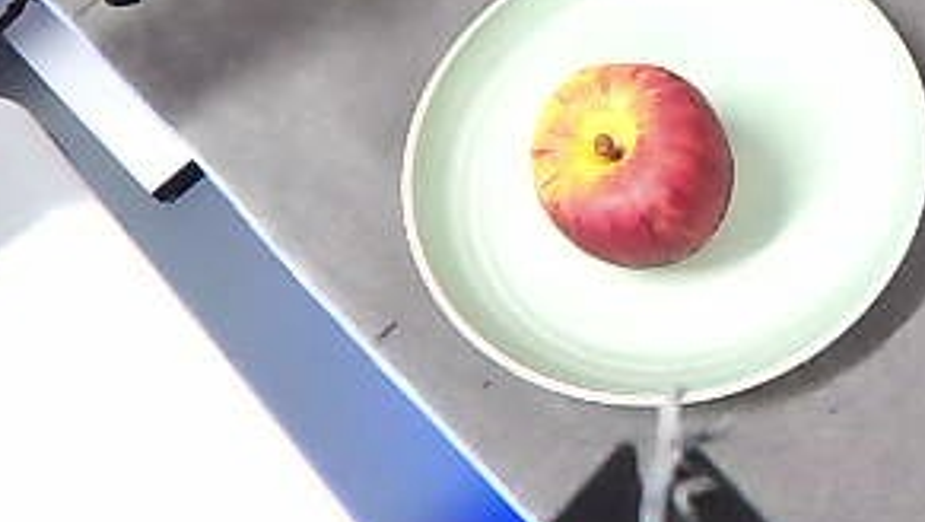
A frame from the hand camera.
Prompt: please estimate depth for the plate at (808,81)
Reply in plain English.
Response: In this image, the depth of the plate at (808,81) is roughly 55.6 centimeters.

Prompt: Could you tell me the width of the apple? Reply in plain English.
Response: To grasp the apple, the gripper must open about 6.9 centimeters.

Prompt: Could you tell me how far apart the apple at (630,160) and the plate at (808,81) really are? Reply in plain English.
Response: distance from the apple at (630,160) to the plate at (808,81) is roughly 10.3 centimeters

